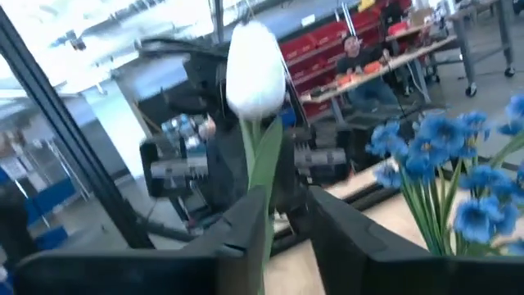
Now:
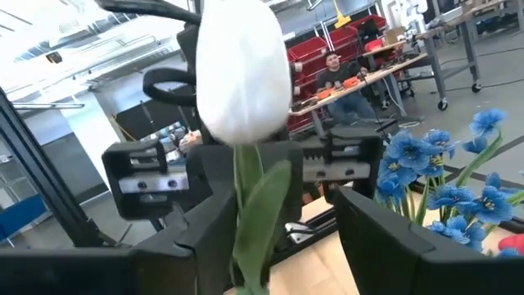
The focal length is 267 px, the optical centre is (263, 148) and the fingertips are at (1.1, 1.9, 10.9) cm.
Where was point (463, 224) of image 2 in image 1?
[497, 203]
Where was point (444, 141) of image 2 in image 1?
[480, 121]
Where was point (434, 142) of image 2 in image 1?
[470, 122]
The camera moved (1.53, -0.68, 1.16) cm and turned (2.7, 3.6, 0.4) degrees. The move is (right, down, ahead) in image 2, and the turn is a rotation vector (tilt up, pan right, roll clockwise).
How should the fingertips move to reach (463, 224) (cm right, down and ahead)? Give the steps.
In image 1: (497, 203)
Lens distortion: small
Without the rotation = (497, 203) rotated by (-2.7, -3.6, -0.4) degrees = (471, 212)
Disparity in y = 212 − 224 = -12 px
Pixels from centre = 212 − 148 = 64 px
Depth = (focal length × move down − pixels from centre × move ahead) ÷ disparity = (267 × (-0.68) − 64 × 1.16) ÷ (-12) = (-181.56 − 74.24) ÷ (-12) = -255.8 ÷ (-12) = 21.3 cm
Right of the camera ≈ 16.2 cm
Down from the camera ≈ 6.1 cm
From the fingertips = (right, down, depth) − fingertips = (16.2, 6.1, 21.3) − (1.1, 1.9, 10.9) = (15.1, 4.2, 10.4) cm
If I closed now, would that point be between the fingertips? no
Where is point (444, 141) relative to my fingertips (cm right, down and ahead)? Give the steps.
In image 1: (480, 121)
Lens distortion: small
Without the rotation = (480, 121) rotated by (-2.7, -3.6, -0.4) degrees = (453, 133)
Disparity in x = 453 − 444 = 9 px, too small to triangulate
Depth ≈ 23.9 cm
Right of the camera ≈ 16.4 cm
Down from the camera ≈ -0.7 cm
From the fingertips = (right, down, depth) − fingertips = (16.4, -0.7, 23.9) − (1.1, 1.9, 10.9) = (15.3, -2.6, 13.0) cm
If I closed now, would that point be between the fingertips? no
